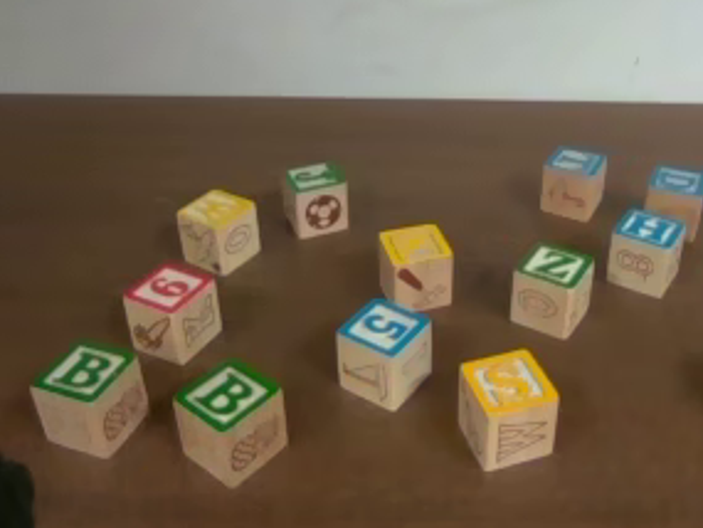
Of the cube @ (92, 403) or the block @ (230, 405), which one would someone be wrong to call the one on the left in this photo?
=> The block
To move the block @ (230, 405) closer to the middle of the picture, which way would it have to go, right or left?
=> Right
